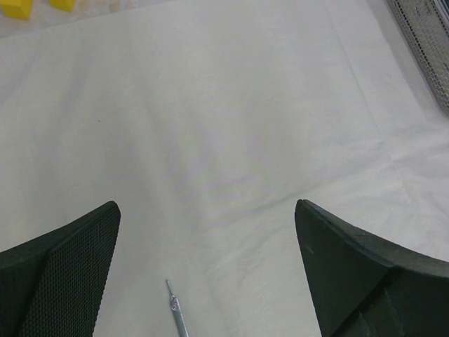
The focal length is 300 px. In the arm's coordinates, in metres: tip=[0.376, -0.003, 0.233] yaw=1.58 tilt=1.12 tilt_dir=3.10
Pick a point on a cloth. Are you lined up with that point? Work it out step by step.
Cloth: at (207, 110)
Going straight down, the gripper lands at: (185, 229)
Error right in the picture ≈ 0.022 m
Error up in the picture ≈ 0.148 m
Picture right, in the arm's axes = (cos(yaw), sin(yaw)) = (cos(1.58), sin(1.58)) = (-0.009, 1.000)
Picture up, in the arm's axes = (-sin(yaw), cos(yaw)) = (-1.000, -0.009)
Move = error right × picture right + error up × picture up = 0.022 × (-0.009, 1.000) + 0.148 × (-1.000, -0.009) = (-0.148, 0.021) m
Target = tip + move = (0.376, -0.003) + (-0.148, 0.021) = (0.228, 0.018) m
Distance to move = √((-0.148)² + 0.021²) = 0.149 m
Lined up (within 0.02 m)? 0.149 ≥ 0.02, so no
